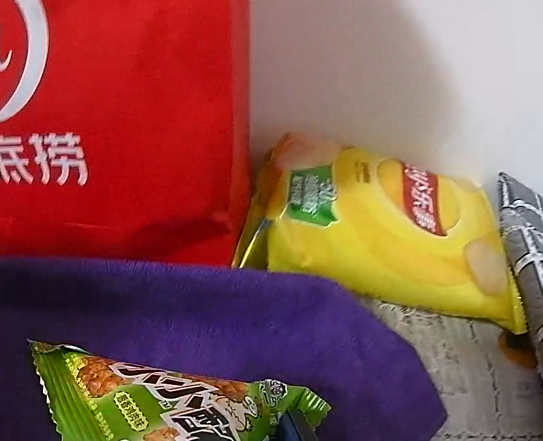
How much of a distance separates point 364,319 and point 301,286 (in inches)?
1.32

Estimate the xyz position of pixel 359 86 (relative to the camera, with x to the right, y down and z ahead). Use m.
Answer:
(0.063, -0.094, 0.264)

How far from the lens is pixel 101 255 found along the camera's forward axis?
19.7 cm

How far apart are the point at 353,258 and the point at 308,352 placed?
5.8cm

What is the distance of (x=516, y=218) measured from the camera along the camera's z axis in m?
0.225

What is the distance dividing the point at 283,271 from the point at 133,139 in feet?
0.332

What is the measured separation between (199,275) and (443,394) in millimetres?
141

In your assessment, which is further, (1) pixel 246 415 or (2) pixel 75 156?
(2) pixel 75 156

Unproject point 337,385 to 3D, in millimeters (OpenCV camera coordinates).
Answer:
(30, 68, 158)

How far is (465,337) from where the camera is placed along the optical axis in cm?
21.8

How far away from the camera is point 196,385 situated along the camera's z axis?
0.092 metres

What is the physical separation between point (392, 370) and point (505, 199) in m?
0.198

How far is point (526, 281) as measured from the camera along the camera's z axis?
20.1 cm

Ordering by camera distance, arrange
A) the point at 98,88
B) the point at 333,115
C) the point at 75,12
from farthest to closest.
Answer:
the point at 333,115 > the point at 98,88 > the point at 75,12

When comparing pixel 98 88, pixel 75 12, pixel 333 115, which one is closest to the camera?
pixel 75 12

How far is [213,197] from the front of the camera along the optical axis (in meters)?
0.176

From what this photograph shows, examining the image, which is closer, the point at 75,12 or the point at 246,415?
the point at 246,415

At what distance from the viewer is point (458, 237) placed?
0.756ft

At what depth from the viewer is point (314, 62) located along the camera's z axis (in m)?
0.254

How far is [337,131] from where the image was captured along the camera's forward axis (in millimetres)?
284

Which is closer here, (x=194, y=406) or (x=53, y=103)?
(x=194, y=406)

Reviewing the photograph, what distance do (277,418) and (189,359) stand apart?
9.1 centimetres

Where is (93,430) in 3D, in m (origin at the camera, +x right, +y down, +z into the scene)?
(-0.038, 0.045, 0.072)
